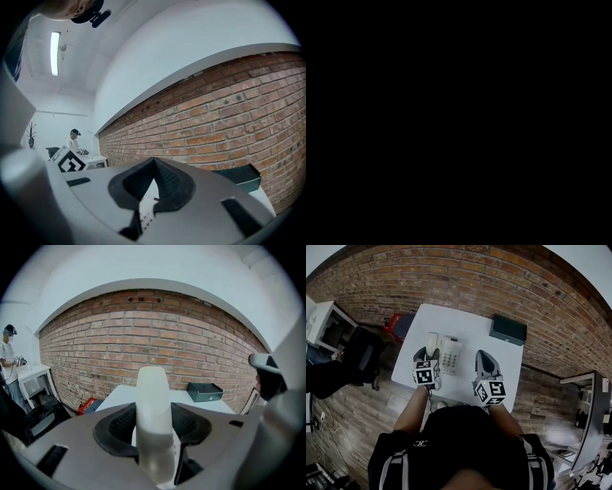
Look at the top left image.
The z-distance from the camera to the spot at pixel 183,102 is 469 mm.
The spot at pixel 115,129 lies at roughly 1122 mm from the camera.
Relative to the camera, the spot at pixel 207,98 sits at a depth of 368 mm.
Seen from the camera, of the spot at pixel 162,85 and the spot at pixel 91,146 the further one is the spot at pixel 91,146.
The z-distance from the camera to the spot at pixel 89,104 is 2167 mm.
In camera coordinates, the spot at pixel 95,138 has a depth of 1986 mm.
Measured in 3D, the distance from the spot at pixel 91,146 to the spot at pixel 207,98 is 2951 mm.
